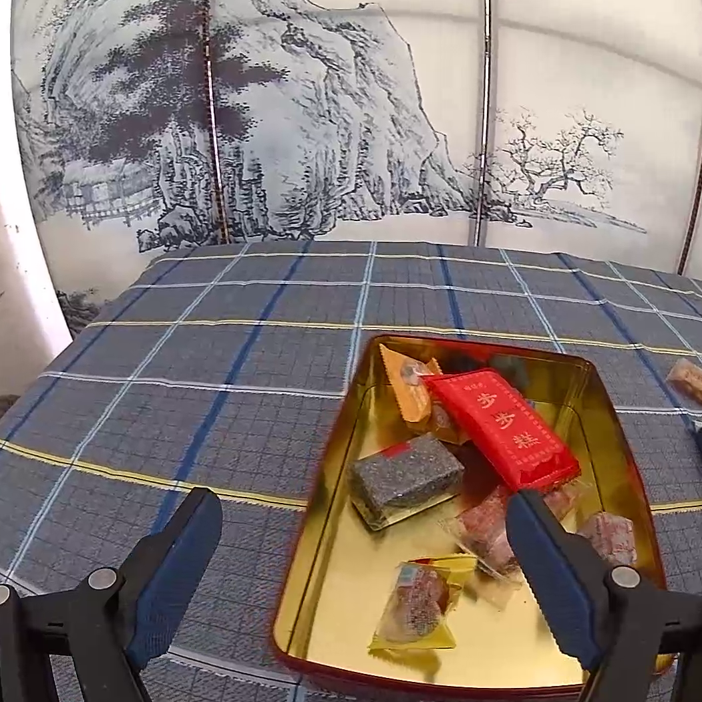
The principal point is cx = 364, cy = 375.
Locate the yellow-wrapped sweet in 3D relative to the camera. Output x, y, z in millimeters, where the axes are x right, y up, z forward.

(23, -103, 171)

Please provide the camera-relative position of the ink-landscape screen as an (x, y, z) triple in millimeters, using the convention x right, y up, z forward.

(-114, 450, 625)

